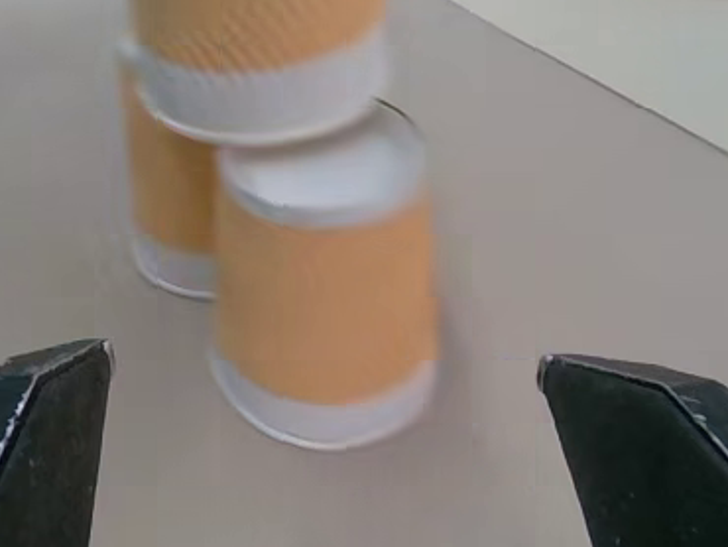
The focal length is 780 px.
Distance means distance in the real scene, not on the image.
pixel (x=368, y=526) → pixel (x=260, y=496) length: 3.1 centimetres
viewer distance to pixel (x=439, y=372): 25.2 centimetres
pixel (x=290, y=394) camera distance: 22.1 centimetres
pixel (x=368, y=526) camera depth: 21.2 centimetres
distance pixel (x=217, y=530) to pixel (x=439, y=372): 8.7 centimetres
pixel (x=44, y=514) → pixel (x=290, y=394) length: 15.3 centimetres
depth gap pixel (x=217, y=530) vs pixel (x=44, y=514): 13.8 centimetres
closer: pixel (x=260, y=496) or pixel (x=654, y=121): pixel (x=260, y=496)
